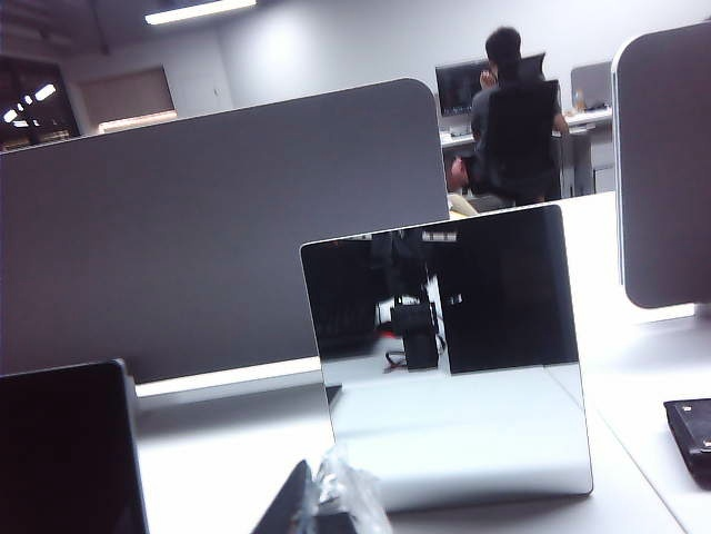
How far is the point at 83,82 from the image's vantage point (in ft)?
15.53

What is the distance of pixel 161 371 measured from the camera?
68.0 cm

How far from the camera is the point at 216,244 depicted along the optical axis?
2.059 ft

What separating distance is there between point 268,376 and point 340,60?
4.08 m

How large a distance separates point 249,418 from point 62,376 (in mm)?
360

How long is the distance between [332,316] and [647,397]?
0.34 m

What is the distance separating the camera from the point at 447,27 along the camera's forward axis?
4.17 m

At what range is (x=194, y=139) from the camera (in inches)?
23.50

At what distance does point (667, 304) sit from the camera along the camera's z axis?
62.6 cm

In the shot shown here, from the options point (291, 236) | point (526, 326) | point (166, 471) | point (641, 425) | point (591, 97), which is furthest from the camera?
point (591, 97)

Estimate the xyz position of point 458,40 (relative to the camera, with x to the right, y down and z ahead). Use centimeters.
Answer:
(79.4, -185.1, 418.2)

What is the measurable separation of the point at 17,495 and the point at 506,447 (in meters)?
0.33

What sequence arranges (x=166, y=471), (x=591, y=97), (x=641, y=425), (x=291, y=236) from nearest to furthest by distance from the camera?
1. (x=641, y=425)
2. (x=166, y=471)
3. (x=291, y=236)
4. (x=591, y=97)

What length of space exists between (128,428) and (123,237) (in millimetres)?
426

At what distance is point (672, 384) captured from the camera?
1.709 feet

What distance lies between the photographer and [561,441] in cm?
39.7

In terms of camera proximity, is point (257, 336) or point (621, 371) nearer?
point (621, 371)

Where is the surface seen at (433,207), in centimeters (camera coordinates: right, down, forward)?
(8.5, -6.9, 59.7)

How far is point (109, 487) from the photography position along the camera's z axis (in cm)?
27.0

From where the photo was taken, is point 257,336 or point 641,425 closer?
point 641,425

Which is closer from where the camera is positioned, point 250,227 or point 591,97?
point 250,227

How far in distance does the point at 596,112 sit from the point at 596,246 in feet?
12.05

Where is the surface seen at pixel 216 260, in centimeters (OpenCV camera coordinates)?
(-18.3, -0.6, 63.3)
